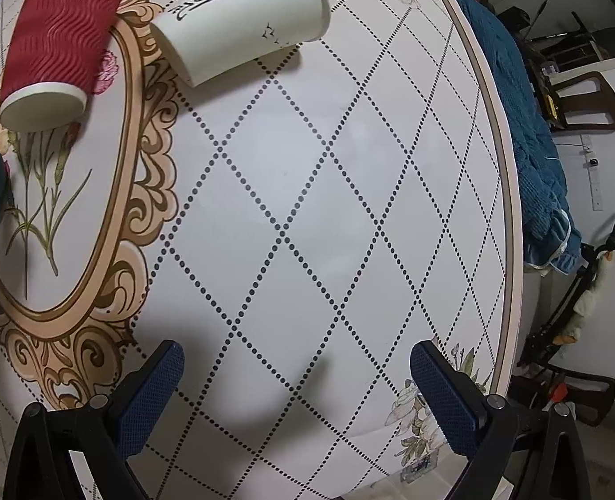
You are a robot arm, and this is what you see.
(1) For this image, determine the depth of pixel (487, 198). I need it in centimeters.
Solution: The camera is 22.9cm from pixel (487, 198).
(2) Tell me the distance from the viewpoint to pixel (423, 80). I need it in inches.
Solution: Roughly 8.0in from the viewpoint.
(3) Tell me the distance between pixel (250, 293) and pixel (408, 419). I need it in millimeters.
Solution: It comes to 189mm.
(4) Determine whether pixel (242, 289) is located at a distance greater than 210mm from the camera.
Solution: no
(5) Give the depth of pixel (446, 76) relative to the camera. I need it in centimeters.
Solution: About 21.3cm.
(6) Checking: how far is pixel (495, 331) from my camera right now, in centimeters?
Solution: Looks like 24.3cm.
